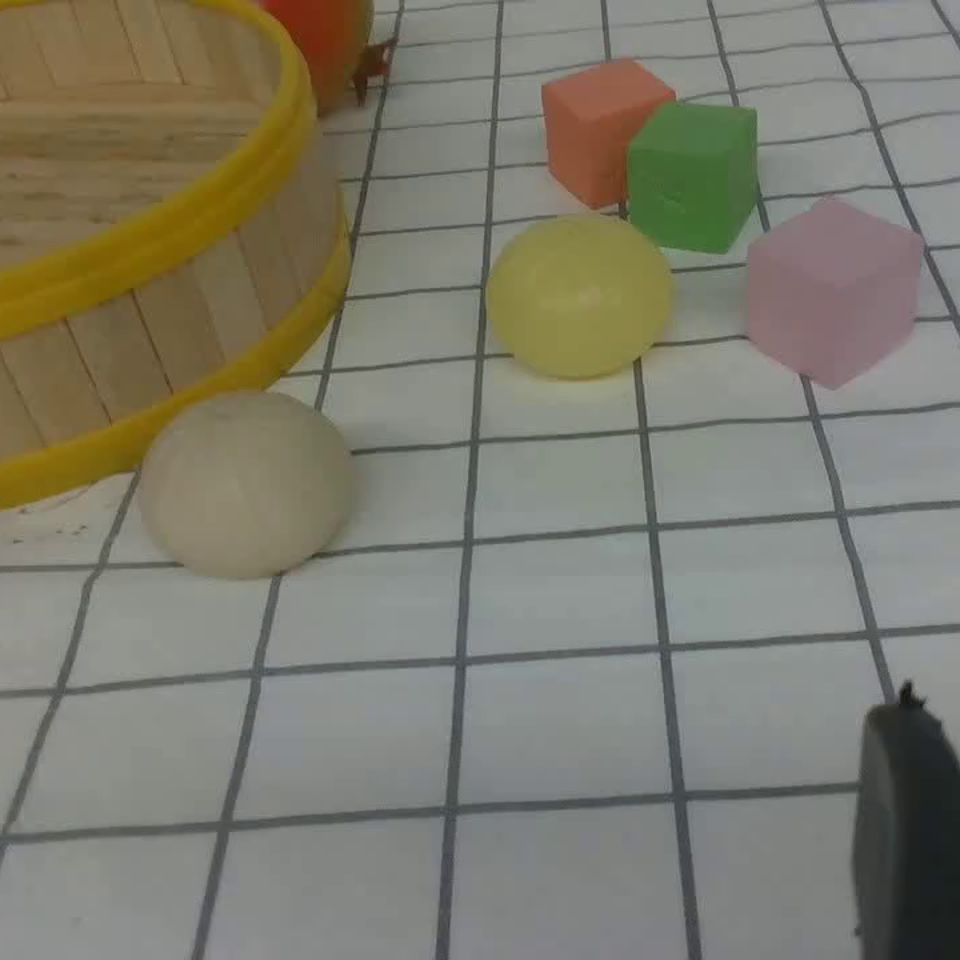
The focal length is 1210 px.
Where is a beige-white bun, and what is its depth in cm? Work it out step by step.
Position in the image: (243, 482)
Endpoints: (138, 485), (356, 485)
Size in the image = 356 - 138 = 218 px
Real size: about 5.5 cm
Depth = focal length * real size / size in the image = 1210 * 5.5 / 218 = 30.5 cm
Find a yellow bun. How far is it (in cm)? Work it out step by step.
Position in the image: (579, 295)
Endpoints: (487, 296), (672, 296)
Size in the image = 672 - 487 = 185 px
Real size: about 5.5 cm
Depth = focal length * real size / size in the image = 1210 * 5.5 / 185 = 36.0 cm
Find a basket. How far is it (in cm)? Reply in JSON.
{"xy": [15, 359], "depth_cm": 31.8}
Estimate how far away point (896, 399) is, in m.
0.343
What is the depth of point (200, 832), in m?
0.262
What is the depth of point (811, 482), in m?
0.322
